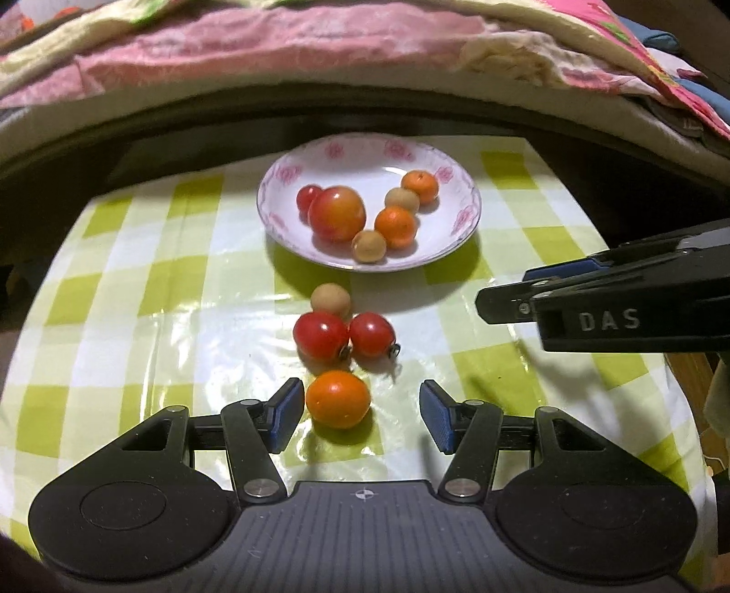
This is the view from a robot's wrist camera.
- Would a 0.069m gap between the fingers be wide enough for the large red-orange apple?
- Yes.
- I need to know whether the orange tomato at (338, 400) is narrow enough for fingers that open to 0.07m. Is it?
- Yes.
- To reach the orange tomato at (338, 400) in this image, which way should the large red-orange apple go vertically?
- Down.
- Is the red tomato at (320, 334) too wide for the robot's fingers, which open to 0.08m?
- No.
